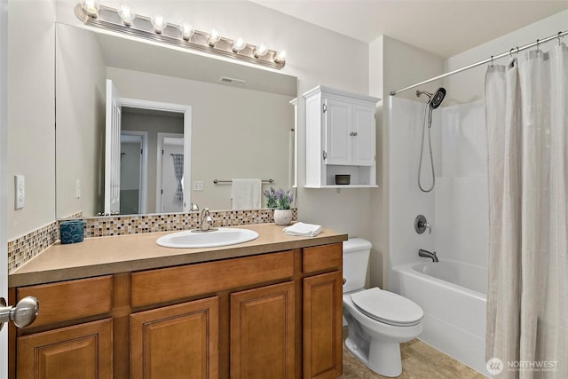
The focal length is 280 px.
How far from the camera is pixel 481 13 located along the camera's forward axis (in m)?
2.15

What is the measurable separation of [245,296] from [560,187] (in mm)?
1571

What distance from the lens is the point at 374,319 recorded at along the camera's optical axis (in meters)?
1.71

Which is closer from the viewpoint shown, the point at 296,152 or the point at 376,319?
the point at 376,319

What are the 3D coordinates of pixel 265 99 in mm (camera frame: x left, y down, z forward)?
(133, -654, 2025)

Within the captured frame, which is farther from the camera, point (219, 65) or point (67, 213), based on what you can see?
point (219, 65)

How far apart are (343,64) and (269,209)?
142 centimetres

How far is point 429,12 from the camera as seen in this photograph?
2.13 m

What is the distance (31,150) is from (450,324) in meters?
2.60

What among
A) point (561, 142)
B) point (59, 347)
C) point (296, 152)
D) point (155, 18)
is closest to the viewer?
point (59, 347)

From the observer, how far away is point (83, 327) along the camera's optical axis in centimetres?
100

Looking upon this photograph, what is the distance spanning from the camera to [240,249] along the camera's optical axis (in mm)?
1297

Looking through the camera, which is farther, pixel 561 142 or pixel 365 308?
pixel 365 308

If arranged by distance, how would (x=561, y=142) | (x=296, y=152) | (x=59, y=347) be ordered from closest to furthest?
1. (x=59, y=347)
2. (x=561, y=142)
3. (x=296, y=152)

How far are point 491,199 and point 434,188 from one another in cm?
129

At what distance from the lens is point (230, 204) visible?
1.87m

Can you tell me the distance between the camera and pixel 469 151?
264cm

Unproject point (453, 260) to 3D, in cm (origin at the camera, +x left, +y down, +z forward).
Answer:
(-165, 69, 269)

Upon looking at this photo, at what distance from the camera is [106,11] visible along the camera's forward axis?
152 centimetres

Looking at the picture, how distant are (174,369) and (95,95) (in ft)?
4.73

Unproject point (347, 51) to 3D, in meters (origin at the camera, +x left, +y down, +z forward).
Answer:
(-0.55, -1.20, 2.42)

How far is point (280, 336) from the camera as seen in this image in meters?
1.42

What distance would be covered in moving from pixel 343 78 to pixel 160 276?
2083mm
